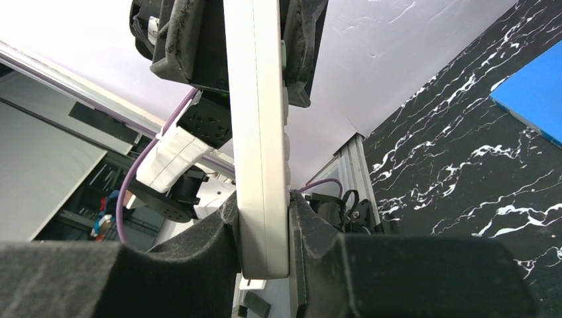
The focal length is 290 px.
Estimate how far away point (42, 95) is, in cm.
290.8
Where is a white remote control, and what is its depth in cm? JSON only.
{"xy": [258, 112], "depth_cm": 11.1}
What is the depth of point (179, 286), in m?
0.051
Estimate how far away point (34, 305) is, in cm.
2.9
